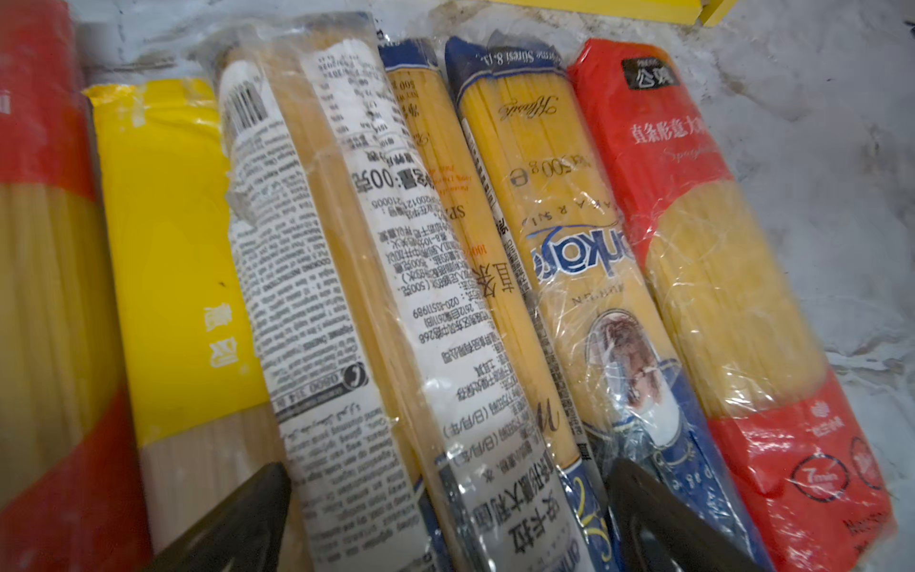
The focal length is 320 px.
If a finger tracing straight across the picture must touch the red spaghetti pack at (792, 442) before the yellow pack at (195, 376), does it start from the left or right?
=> right
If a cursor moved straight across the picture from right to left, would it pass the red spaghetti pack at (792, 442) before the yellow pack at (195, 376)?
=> yes
